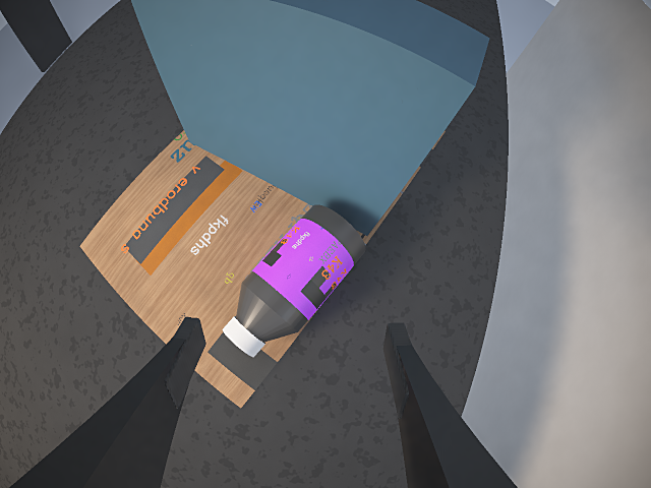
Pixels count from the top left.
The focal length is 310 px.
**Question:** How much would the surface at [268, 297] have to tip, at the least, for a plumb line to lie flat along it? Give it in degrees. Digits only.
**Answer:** 85

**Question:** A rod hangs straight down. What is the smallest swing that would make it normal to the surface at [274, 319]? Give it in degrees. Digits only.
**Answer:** 39

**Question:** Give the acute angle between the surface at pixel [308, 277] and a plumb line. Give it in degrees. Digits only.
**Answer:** 71

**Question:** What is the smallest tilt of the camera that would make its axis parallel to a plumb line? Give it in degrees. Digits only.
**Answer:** 18

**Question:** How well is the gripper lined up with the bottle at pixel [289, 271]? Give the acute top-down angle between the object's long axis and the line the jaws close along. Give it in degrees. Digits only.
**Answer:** 51

